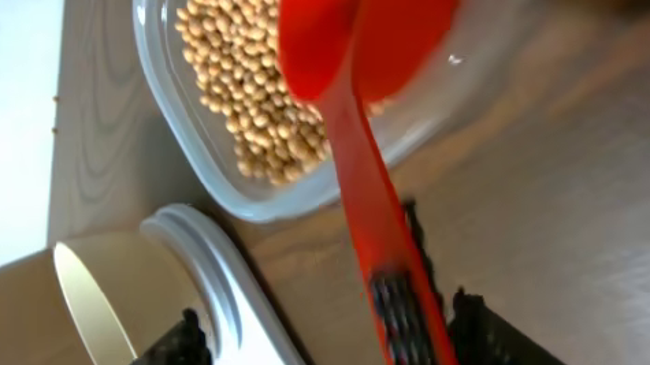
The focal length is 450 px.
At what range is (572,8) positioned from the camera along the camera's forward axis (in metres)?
0.142

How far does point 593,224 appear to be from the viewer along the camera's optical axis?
6.27 inches

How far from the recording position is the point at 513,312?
194mm

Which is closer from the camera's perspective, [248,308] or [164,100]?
[164,100]

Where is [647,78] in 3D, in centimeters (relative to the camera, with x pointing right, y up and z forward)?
(9.7, 3.1, 13.5)

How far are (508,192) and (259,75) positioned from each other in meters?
0.113

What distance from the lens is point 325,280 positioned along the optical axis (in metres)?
0.282

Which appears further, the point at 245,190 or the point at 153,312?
the point at 153,312

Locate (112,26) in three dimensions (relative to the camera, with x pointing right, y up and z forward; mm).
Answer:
(-181, 133, 374)

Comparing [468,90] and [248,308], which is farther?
[248,308]

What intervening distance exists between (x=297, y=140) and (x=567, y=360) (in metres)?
0.143

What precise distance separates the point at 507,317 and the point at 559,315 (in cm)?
2.3

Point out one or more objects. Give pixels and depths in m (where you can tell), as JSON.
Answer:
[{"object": "bowl", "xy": [88, 312], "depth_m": 0.397}, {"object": "red scoop", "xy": [355, 105]}, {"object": "clear plastic tub", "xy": [170, 95]}]

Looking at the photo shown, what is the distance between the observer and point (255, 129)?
0.191 m

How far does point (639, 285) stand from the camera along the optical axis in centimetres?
15.5

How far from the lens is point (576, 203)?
161mm

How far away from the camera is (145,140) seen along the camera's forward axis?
40.5 centimetres

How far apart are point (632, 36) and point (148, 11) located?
0.176m
